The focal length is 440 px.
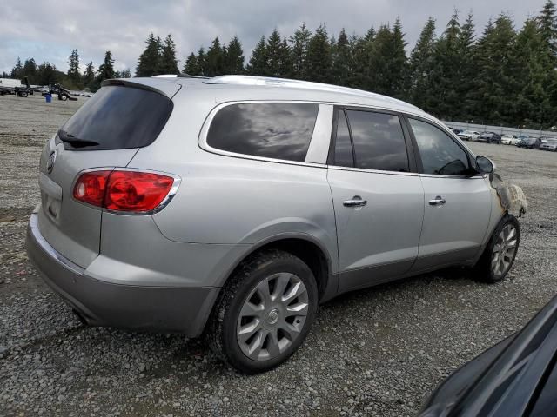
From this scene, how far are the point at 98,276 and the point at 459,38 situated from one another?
277 feet

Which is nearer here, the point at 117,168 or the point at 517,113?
the point at 117,168

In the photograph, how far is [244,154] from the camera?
2488mm

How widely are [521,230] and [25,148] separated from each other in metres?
11.4

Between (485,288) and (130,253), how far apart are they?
353 cm

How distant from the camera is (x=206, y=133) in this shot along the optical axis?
2396 mm

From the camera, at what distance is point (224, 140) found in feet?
8.02

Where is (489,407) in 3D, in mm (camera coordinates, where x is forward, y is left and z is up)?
(1062, -507, -478)

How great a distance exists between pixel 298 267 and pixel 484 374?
1449mm

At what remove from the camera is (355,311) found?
3.58m

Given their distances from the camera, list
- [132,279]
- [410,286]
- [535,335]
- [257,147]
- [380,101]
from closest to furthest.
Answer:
[535,335], [132,279], [257,147], [380,101], [410,286]

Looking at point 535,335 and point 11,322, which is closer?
point 535,335

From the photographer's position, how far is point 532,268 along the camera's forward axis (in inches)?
198

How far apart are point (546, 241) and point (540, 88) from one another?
64.6 m

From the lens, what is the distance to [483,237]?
4.08 metres

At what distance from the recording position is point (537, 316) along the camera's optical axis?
1.31 metres

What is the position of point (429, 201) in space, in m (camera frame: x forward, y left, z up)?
(3.39, -1.16, 0.06)

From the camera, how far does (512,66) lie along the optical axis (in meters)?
63.8

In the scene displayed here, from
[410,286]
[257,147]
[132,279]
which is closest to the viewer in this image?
[132,279]

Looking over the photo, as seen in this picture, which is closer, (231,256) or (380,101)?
(231,256)

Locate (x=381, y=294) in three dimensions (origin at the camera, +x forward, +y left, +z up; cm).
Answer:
(394, -92, -77)

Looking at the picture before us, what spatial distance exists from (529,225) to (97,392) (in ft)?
23.1

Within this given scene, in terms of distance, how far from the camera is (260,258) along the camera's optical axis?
2514mm
